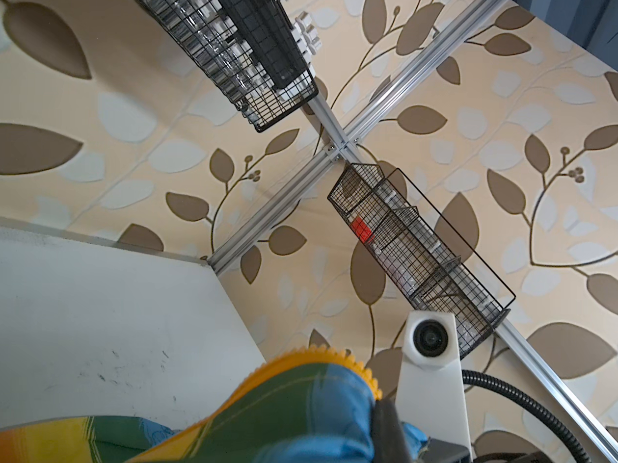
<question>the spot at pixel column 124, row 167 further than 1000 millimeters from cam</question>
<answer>No.</answer>
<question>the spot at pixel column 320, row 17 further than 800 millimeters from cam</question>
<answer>No.</answer>
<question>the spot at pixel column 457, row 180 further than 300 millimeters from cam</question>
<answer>Yes.</answer>
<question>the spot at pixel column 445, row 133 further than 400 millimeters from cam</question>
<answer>Yes.</answer>
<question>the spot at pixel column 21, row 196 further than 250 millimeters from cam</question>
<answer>Yes.</answer>
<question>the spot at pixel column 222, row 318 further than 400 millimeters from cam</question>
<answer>Yes.</answer>
